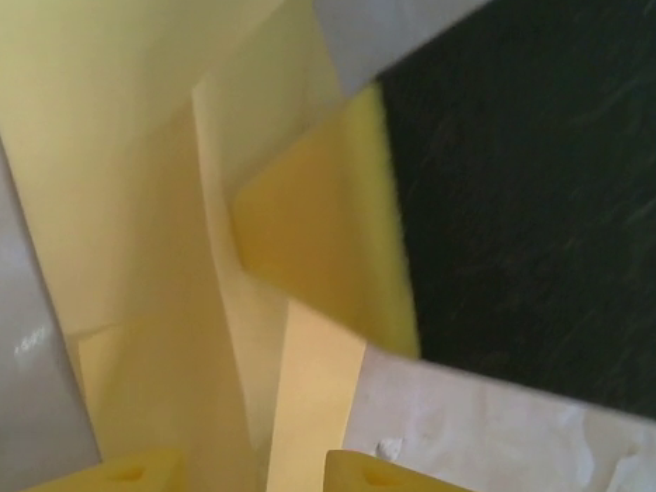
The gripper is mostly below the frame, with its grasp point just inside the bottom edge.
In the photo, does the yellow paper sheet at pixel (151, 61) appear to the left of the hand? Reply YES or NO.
YES
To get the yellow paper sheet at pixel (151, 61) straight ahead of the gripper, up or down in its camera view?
Up
